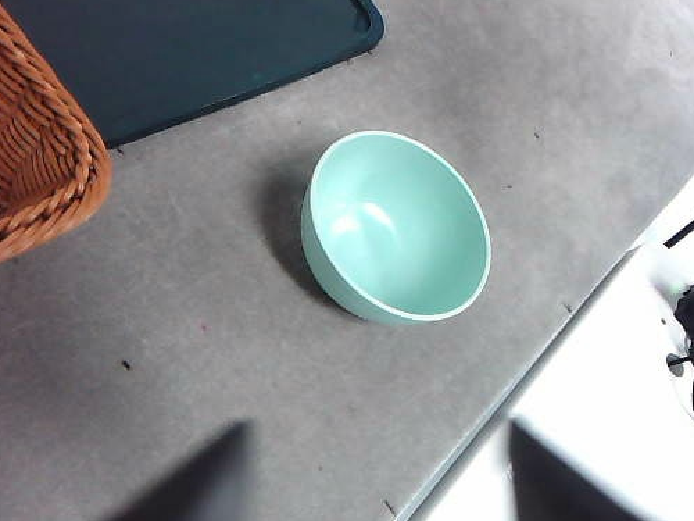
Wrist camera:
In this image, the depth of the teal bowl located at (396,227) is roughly seventeen inches.
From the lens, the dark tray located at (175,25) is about sixteen inches away.
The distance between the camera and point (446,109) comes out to twenty inches.
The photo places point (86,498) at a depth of eleven inches.
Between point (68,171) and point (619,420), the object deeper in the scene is point (619,420).
